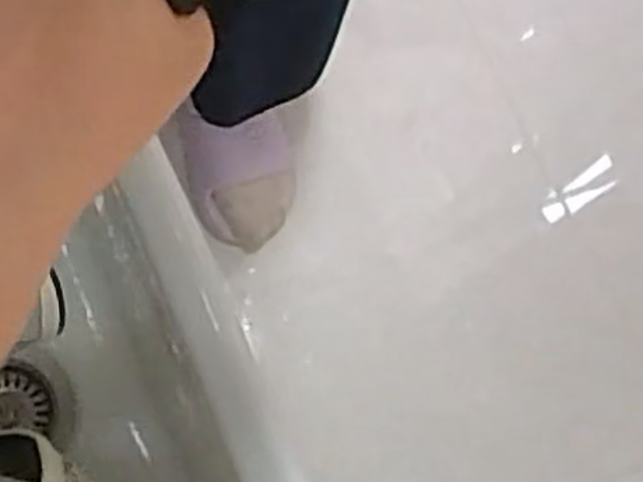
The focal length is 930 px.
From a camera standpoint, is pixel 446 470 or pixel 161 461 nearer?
pixel 161 461

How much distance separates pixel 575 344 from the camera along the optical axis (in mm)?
1026

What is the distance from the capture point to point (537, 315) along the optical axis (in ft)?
3.360

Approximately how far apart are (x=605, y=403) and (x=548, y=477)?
10.1 centimetres

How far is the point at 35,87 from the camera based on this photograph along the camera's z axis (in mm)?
220

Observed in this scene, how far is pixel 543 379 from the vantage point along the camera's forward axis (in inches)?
39.21

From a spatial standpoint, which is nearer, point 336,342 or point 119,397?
point 119,397

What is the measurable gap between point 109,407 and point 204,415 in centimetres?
7.0

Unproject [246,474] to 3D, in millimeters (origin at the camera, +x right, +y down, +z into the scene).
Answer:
(-39, 121, 475)

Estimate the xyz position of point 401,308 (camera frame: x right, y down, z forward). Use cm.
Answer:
(8.0, 7.0, 98.3)

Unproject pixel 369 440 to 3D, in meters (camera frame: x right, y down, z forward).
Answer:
(0.046, 0.199, 0.933)

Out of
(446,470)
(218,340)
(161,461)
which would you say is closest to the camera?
(218,340)

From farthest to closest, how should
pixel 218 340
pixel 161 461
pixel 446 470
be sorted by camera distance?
pixel 446 470 > pixel 161 461 > pixel 218 340

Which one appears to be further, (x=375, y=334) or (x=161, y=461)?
(x=375, y=334)

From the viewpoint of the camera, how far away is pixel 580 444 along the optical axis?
97.3 centimetres

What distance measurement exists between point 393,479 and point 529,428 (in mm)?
150

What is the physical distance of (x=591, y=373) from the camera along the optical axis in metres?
1.011

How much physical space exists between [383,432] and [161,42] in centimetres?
74.4

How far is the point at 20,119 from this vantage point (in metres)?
0.218

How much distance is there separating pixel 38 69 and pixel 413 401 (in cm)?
77.1

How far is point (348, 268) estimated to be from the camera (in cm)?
97.9

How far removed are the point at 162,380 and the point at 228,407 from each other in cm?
18.3

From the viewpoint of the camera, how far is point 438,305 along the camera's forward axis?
39.17 inches
